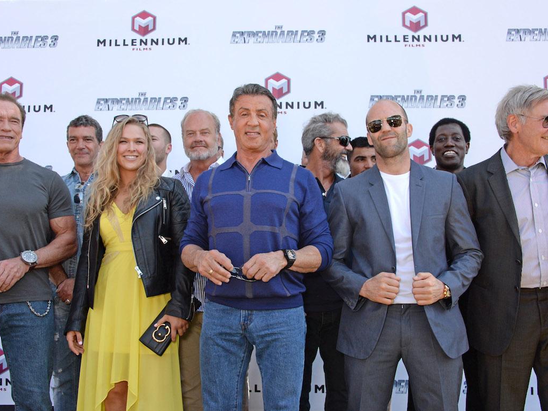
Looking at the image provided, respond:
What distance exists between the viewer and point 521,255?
8.43 feet

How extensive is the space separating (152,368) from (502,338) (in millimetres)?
1852

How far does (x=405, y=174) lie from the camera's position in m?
2.64

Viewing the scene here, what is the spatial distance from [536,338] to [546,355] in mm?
109

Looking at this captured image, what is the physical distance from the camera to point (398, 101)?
466 cm

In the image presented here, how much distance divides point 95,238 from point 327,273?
51.1 inches

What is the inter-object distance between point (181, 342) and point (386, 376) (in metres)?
1.22

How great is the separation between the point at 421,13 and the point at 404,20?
0.17 meters

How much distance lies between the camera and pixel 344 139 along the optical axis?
11.8 ft

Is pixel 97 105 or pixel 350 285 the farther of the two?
pixel 97 105

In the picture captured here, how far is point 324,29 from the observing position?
15.4ft

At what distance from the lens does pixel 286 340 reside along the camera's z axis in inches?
92.0

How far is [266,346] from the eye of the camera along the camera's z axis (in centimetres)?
236

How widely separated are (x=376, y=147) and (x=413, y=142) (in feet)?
7.40

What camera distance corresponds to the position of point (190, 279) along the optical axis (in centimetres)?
278

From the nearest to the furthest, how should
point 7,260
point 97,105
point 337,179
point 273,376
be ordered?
point 273,376, point 7,260, point 337,179, point 97,105

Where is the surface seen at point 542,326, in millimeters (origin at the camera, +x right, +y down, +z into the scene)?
(1380, 620, 2548)

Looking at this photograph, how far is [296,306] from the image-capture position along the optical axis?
8.02 feet

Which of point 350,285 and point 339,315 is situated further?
point 339,315

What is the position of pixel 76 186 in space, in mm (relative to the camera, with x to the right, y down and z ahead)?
(-1565, -150, 3923)

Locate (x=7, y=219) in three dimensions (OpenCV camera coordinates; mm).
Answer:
(-1545, 82, 2880)

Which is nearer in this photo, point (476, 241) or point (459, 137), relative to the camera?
point (476, 241)

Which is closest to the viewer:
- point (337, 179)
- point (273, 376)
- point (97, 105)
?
point (273, 376)
